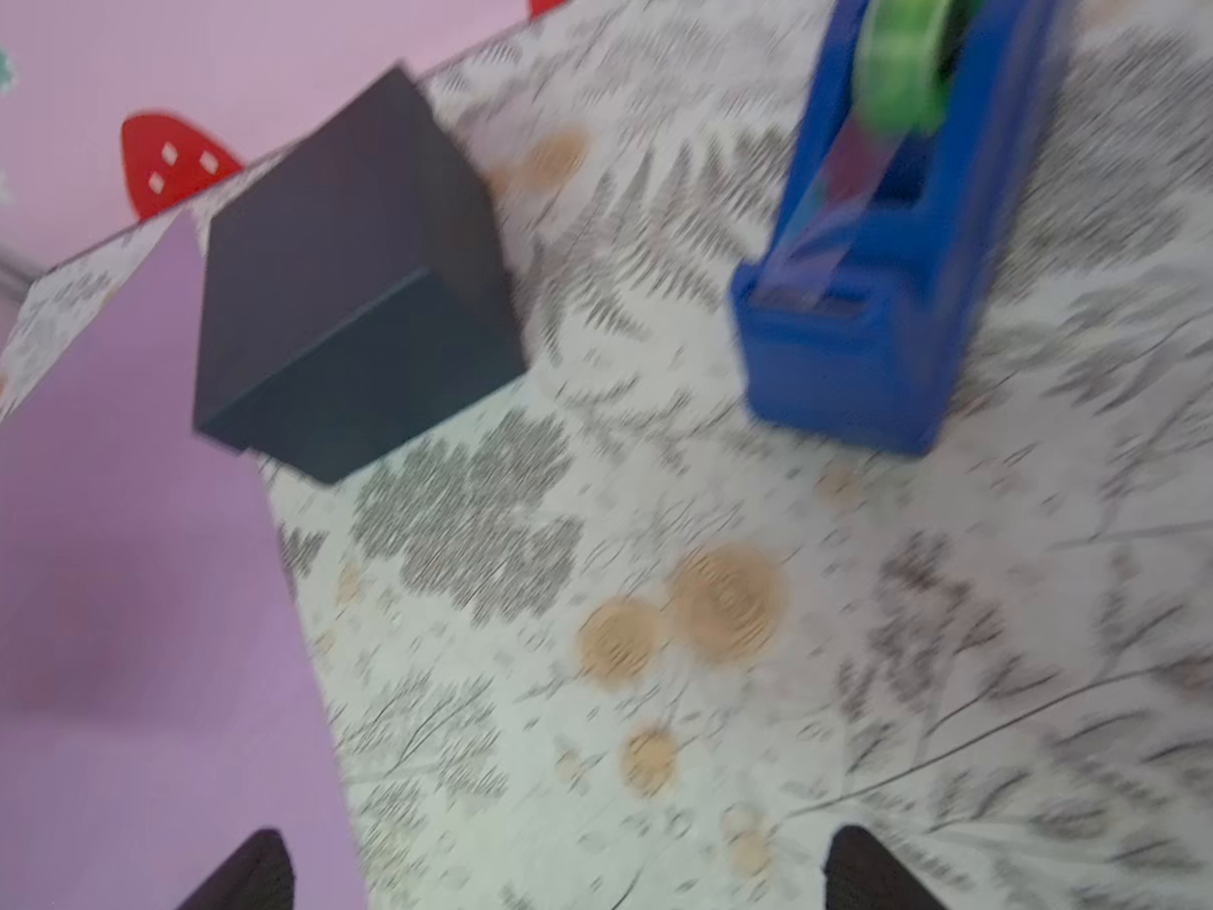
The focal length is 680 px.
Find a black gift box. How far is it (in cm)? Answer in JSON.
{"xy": [359, 320], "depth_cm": 26.0}
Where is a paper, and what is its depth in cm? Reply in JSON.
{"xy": [158, 744], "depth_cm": 34.8}
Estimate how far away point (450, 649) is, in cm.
27.7
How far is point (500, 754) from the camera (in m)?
0.25
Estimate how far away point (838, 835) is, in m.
0.09
